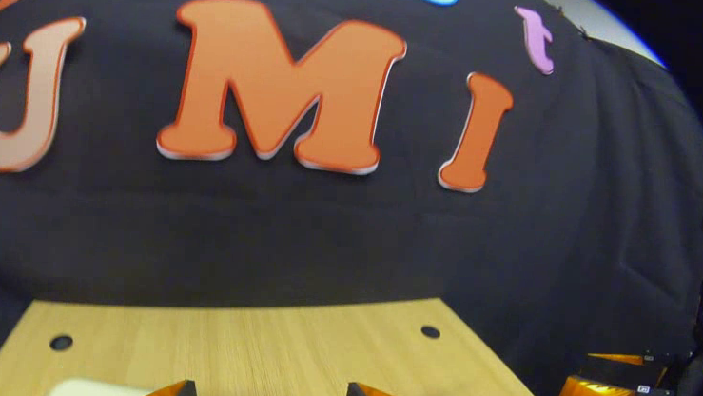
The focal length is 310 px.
For this image, determine the depth of the spot at (x=401, y=70). Tell me briefly.
Somewhere near 39.6 cm.
What distance is the spot at (x=328, y=95) from the camera at? Answer in a sentence.
The depth is 38.6 cm.
Camera-to-spot at (x=318, y=154) range? Tell me briefly.
Looks like 41.6 cm.
i need the depth for the spot at (x=115, y=65)
Tell me briefly.
Around 27.7 cm.
